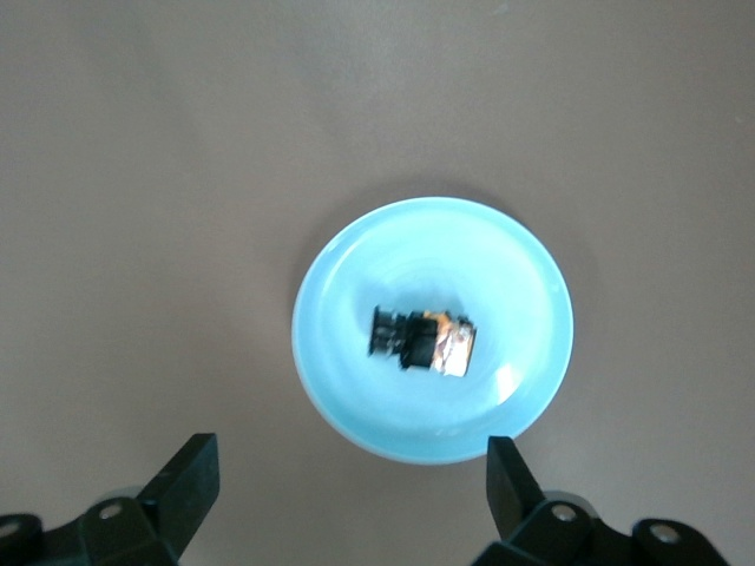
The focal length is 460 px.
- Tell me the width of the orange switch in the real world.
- 37 millimetres.
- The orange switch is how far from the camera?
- 299 millimetres.
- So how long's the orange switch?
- 68 millimetres.
